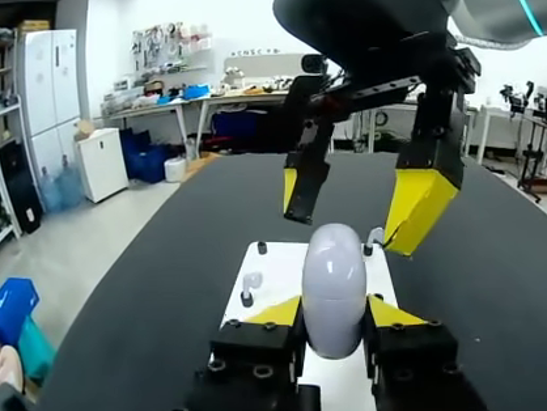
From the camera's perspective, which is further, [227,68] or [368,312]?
[227,68]

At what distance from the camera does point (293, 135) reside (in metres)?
1.99

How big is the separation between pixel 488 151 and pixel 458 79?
3886 millimetres

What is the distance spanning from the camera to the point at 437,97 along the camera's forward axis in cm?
10.7

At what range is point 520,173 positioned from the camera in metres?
2.34

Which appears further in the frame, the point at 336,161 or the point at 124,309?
the point at 336,161

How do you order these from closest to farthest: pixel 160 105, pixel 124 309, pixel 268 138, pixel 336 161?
pixel 124 309
pixel 336 161
pixel 268 138
pixel 160 105

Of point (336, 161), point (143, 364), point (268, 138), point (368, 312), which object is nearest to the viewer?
point (368, 312)

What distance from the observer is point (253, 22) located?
2.58 meters

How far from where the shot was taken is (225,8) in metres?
2.54

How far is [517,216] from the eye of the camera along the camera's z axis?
0.33 metres

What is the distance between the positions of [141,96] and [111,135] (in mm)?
856

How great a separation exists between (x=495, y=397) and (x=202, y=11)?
3586 millimetres

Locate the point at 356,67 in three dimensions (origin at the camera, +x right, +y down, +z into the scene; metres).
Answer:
(0.050, -0.090, 0.157)

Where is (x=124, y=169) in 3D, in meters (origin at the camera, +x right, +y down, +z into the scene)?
(-1.531, -0.333, 2.502)

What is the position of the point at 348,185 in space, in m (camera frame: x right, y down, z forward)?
(0.135, -0.037, 0.484)

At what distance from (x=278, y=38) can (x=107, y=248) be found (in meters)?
2.57

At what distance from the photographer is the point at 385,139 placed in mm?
2571

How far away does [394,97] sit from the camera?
15.9cm

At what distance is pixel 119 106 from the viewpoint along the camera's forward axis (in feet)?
8.76

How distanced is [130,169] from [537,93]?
15.434 feet

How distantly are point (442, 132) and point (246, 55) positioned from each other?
3.11 meters
